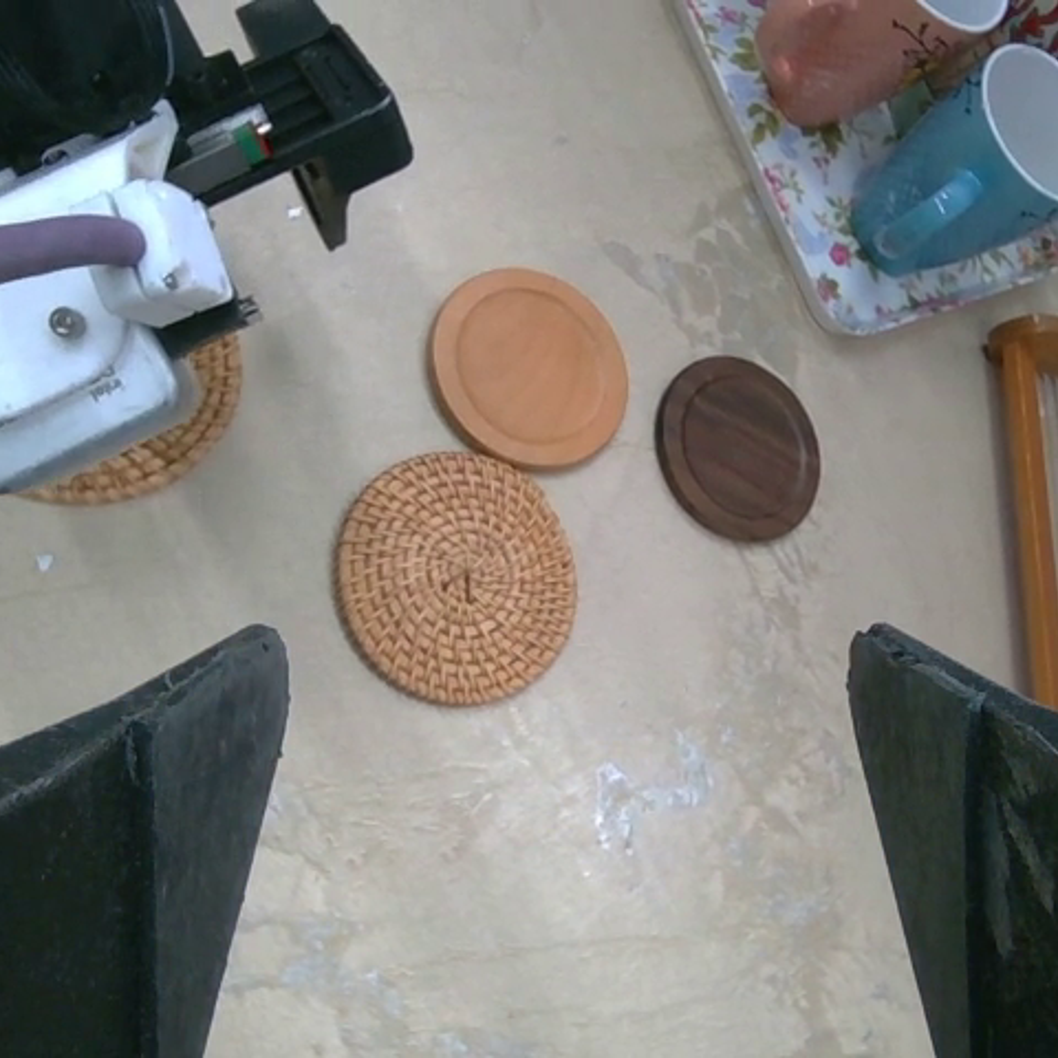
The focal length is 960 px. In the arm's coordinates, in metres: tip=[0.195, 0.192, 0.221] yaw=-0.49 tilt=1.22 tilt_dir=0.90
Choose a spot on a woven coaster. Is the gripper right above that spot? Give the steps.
Woven coaster: pixel (452, 571)
Going straight down, the gripper lands at: (314, 741)
Error right in the picture ≈ 0.047 m
Error up in the picture ≈ 0.065 m
Picture right, in the arm's axes = (cos(yaw), sin(yaw)) = (cos(-0.49), sin(-0.49)) = (0.882, -0.471)
Picture up, in the arm's axes = (-sin(yaw), cos(yaw)) = (0.471, 0.882)
Move = error right · picture right + error up · picture up = 0.047 · (0.882, -0.471) + 0.065 · (0.471, 0.882) = (0.072, 0.035) m
Target = tip + move = (0.195, 0.192) + (0.072, 0.035) = (0.267, 0.227) m
Distance to move = √(0.072² + 0.035²) = 0.080 m
Lined up (within 0.02 m)? 0.080 ≥ 0.02, so no
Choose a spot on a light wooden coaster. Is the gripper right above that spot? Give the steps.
Light wooden coaster: pixel (530, 373)
Going straight down, the gripper lands at: (314, 741)
Error right in the picture ≈ 0.077 m
Error up in the picture ≈ 0.155 m
Picture right, in the arm's axes = (cos(yaw), sin(yaw)) = (cos(-0.49), sin(-0.49)) = (0.882, -0.471)
Picture up, in the arm's axes = (-sin(yaw), cos(yaw)) = (0.471, 0.882)
Move = error right · picture right + error up · picture up = 0.077 · (0.882, -0.471) + 0.155 · (0.471, 0.882) = (0.141, 0.100) m
Target = tip + move = (0.195, 0.192) + (0.141, 0.100) = (0.336, 0.292) m
Distance to move = √(0.141² + 0.100²) = 0.173 m
Lined up (within 0.02 m)? 0.173 ≥ 0.02, so no
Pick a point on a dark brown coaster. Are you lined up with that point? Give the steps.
Dark brown coaster: pixel (737, 441)
Going straight down, the gripper lands at: (314, 741)
Error right in the picture ≈ 0.182 m
Error up in the picture ≈ 0.141 m
Picture right, in the arm's axes = (cos(yaw), sin(yaw)) = (cos(-0.49), sin(-0.49)) = (0.882, -0.471)
Picture up, in the arm's axes = (-sin(yaw), cos(yaw)) = (0.471, 0.882)
Move = error right · picture right + error up · picture up = 0.182 · (0.882, -0.471) + 0.141 · (0.471, 0.882) = (0.227, 0.039) m
Target = tip + move = (0.195, 0.192) + (0.227, 0.039) = (0.422, 0.231) m
Distance to move = √(0.227² + 0.039²) = 0.230 m
Lined up (within 0.02 m)? 0.230 ≥ 0.02, so no
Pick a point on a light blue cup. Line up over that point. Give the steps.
Light blue cup: pixel (997, 164)
Going straight down, the gripper lands at: (314, 741)
Error right in the picture ≈ 0.259 m
Error up in the picture ≈ 0.249 m
Picture right, in the arm's axes = (cos(yaw), sin(yaw)) = (cos(-0.49), sin(-0.49)) = (0.882, -0.471)
Picture up, in the arm's axes = (-sin(yaw), cos(yaw)) = (0.471, 0.882)
Move = error right · picture right + error up · picture up = 0.259 · (0.882, -0.471) + 0.249 · (0.471, 0.882) = (0.346, 0.098) m
Target = tip + move = (0.195, 0.192) + (0.346, 0.098) = (0.541, 0.290) m
Distance to move = √(0.346² + 0.098²) = 0.360 m
Lined up before the move (within 0.02 m)? 0.360 ≥ 0.02, so no
